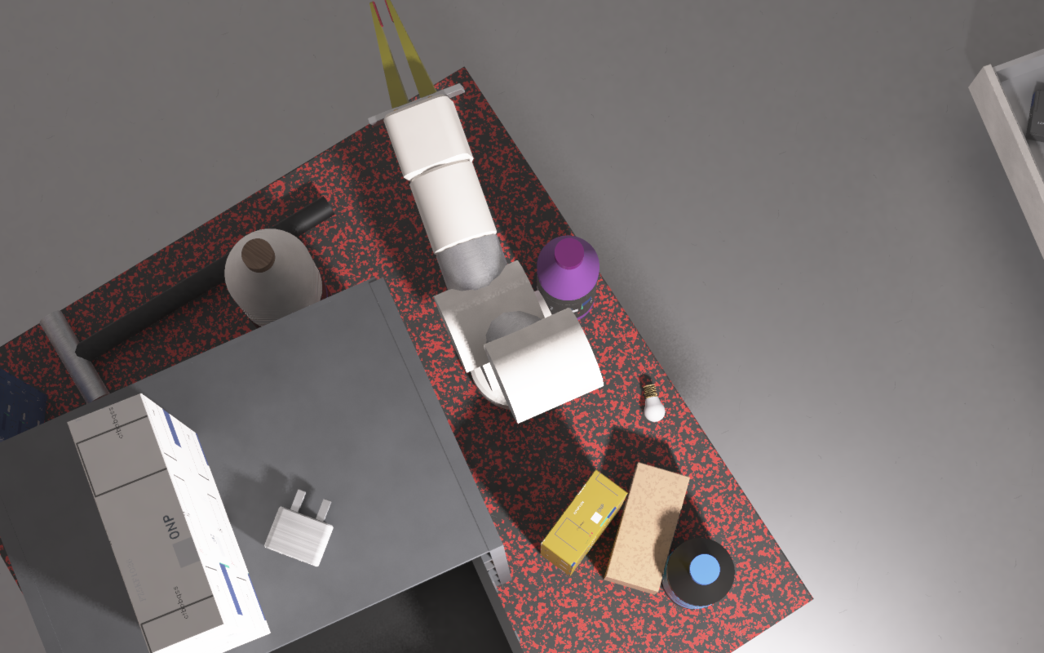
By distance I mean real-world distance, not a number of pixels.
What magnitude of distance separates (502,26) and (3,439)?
4.249 feet

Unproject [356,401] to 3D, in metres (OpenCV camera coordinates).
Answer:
(-0.136, 0.061, 1.496)

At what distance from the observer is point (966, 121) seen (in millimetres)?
2878

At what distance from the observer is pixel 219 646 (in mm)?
1391

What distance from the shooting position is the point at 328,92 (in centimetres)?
289.5

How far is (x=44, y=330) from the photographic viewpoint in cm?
202.5

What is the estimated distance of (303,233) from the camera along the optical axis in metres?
2.046

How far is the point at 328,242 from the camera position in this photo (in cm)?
205.9

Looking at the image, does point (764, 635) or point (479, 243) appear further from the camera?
point (764, 635)

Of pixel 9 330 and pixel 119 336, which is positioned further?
pixel 9 330

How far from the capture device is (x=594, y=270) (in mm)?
1898

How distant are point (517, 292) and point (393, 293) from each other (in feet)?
1.331

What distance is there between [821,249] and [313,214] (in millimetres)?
1062

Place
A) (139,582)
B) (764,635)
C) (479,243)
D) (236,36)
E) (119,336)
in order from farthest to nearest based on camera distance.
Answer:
(236,36) → (764,635) → (119,336) → (479,243) → (139,582)

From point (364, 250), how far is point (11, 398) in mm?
419

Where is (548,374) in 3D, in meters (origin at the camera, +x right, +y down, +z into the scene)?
(0.023, 0.042, 1.620)

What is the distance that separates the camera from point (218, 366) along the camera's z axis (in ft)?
4.927
